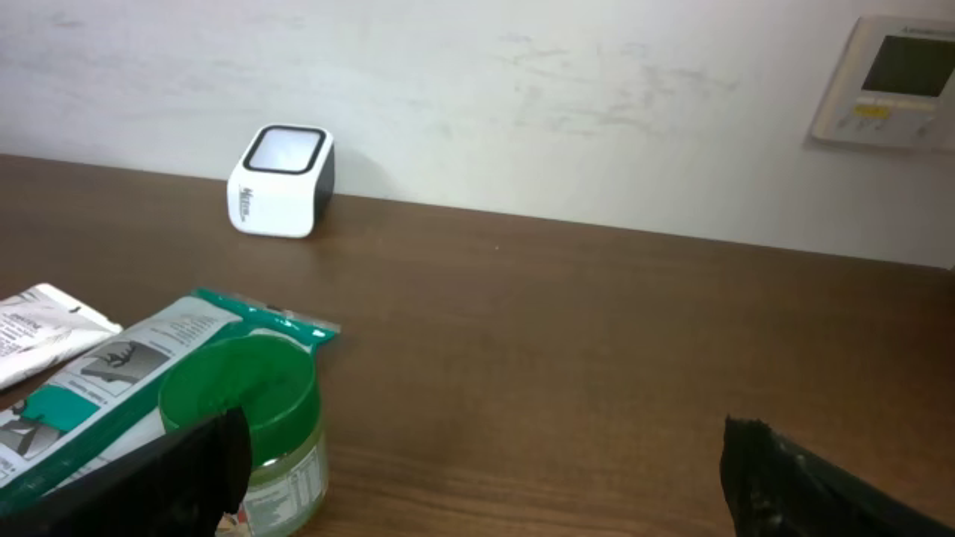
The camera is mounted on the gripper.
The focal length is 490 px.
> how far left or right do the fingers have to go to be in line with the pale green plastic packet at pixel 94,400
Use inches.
left: 8.8
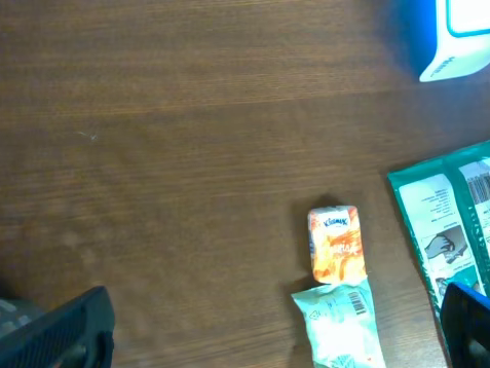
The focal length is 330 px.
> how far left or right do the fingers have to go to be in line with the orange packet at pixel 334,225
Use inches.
right: 2.3
